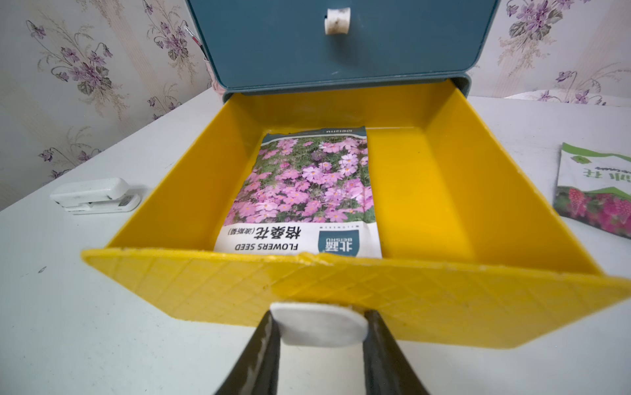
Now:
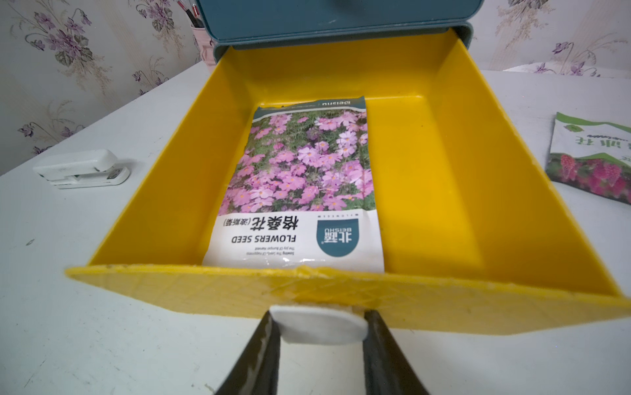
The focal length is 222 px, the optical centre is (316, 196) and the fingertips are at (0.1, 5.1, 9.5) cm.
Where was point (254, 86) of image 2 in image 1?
[262, 118]
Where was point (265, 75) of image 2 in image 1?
[272, 110]
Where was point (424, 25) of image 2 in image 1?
[423, 76]
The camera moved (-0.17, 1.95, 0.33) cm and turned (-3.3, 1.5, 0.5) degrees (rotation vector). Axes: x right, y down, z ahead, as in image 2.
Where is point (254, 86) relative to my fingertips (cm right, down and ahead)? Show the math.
Same point in image 1: (262, 118)
Lens distortion: small, but non-square pixels can throw off triangulation
Depth ≈ 21.5 cm
Right of the camera ≈ -6.1 cm
Down from the camera ≈ -9.9 cm
Offset = (right, down, depth) − fingertips = (-6.1, -9.9, 21.5) − (0.1, 5.1, 9.5) = (-6.2, -15.0, 12.0) cm
Between the fingers? no
